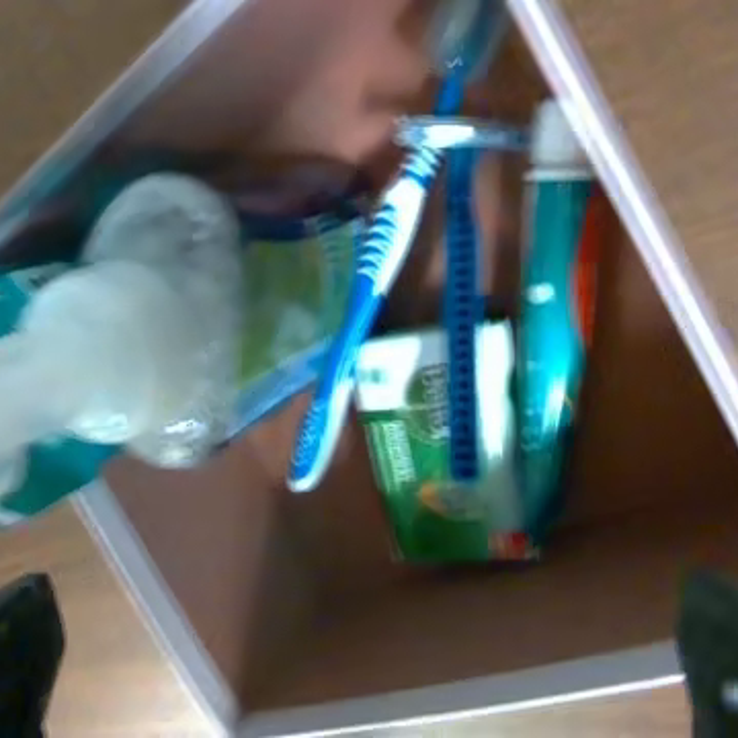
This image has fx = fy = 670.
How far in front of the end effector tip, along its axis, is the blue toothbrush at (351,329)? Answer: About 5.7 inches, forward only.
